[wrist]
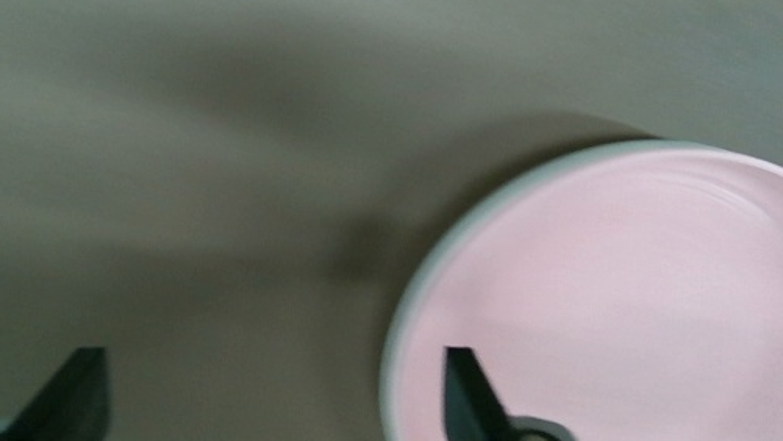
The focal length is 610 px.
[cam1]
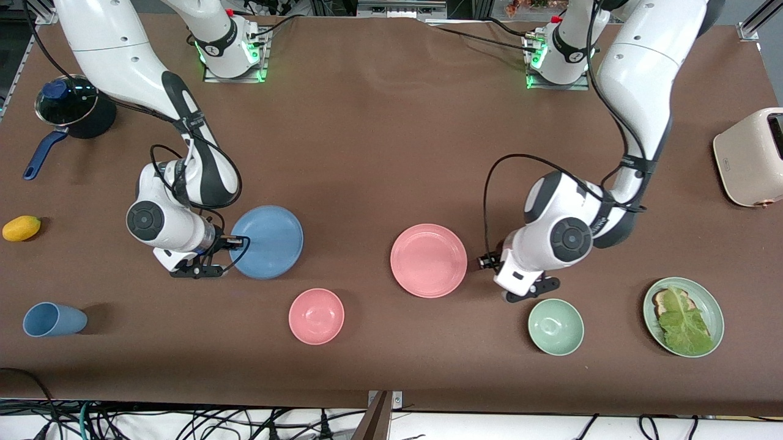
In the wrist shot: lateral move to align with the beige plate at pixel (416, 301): 0.049 m right.
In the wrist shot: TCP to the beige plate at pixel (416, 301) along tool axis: 0.063 m.
